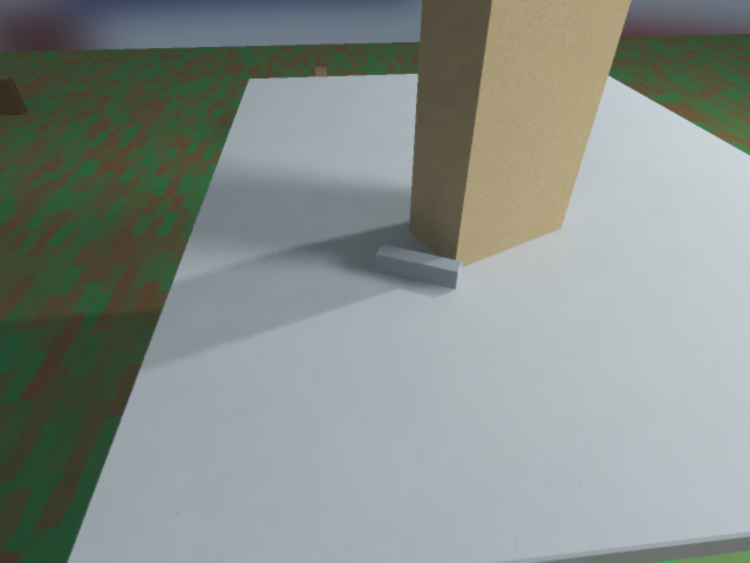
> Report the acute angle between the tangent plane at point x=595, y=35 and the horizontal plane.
Roughly 90°
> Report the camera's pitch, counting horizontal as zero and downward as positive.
Roughly 39°
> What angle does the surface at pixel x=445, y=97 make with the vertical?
Roughly 0°
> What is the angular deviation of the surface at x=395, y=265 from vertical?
Roughly 1°
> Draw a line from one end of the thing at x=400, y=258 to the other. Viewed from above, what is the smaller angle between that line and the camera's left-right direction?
Roughly 21°
